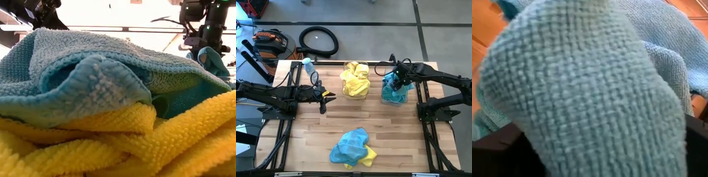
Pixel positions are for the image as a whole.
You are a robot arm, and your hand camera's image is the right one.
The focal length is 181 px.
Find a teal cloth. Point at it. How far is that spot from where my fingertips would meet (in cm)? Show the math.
Where the fingertips would meet: at (602, 108), depth ≈ 10.9 cm
Teal cloth: at (588, 99), depth ≈ 5.6 cm
Ahead = object depth - fingertip depth = 5.6 - 10.9 = -5.3 cm
Right of the fingertips ≈ -1.0 cm
Down from the fingertips ≈ -1.2 cm
Straight-line distance = sqrt(ahead^2 + right^2 + down^2) = sqrt((-5.3)^2 + (-1.0)^2 + (-1.2)^2) = 5.5 cm
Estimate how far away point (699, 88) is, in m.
0.141
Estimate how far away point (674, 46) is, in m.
0.152
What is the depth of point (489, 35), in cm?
24.1
